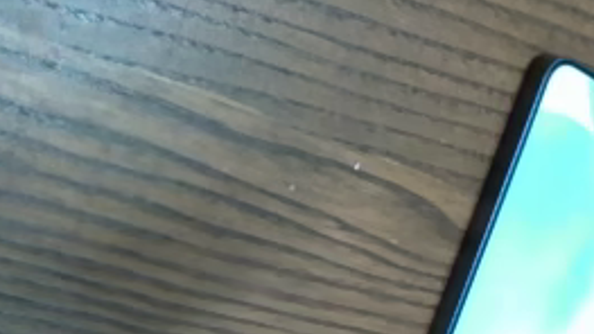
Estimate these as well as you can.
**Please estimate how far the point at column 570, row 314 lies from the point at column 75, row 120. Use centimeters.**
16.7 centimeters

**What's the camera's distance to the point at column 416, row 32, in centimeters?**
19.2 centimeters

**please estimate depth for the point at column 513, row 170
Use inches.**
8.3 inches

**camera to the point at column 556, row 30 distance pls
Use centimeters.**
21.7 centimeters

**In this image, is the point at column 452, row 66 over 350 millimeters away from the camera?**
no

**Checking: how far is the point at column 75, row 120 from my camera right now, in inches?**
6.1 inches

